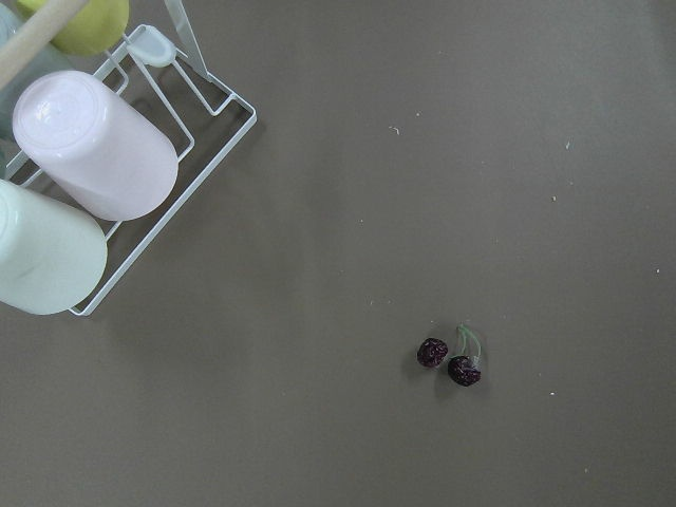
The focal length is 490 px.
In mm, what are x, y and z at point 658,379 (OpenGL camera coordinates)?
(287, -111, -439)

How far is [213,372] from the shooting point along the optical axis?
0.409 meters

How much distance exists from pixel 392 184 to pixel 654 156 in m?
0.258

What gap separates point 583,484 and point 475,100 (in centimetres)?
35.5

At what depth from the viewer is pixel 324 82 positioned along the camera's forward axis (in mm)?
454

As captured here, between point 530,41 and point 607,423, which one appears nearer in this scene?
point 607,423

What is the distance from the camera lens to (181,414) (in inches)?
15.83

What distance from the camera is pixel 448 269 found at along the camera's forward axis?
1.437 ft

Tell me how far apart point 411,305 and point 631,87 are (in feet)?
1.015

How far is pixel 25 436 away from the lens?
0.390 m

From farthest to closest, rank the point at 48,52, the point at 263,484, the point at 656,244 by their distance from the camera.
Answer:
the point at 656,244
the point at 263,484
the point at 48,52

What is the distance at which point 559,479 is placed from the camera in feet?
1.375

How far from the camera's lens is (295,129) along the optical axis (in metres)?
0.445

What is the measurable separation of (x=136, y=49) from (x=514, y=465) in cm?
42.1

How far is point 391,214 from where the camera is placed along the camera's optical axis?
441 mm

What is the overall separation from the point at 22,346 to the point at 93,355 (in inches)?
2.24

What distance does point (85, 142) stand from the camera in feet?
0.886

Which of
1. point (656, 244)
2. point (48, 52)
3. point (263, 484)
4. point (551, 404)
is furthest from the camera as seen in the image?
point (656, 244)

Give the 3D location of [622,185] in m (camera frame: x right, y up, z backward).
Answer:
(0.268, 0.067, -0.463)

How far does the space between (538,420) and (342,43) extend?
1.257 ft

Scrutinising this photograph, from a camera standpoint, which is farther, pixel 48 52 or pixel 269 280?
pixel 269 280

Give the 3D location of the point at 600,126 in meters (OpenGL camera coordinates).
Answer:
(0.251, 0.125, -0.470)

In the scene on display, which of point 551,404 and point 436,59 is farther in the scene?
point 436,59
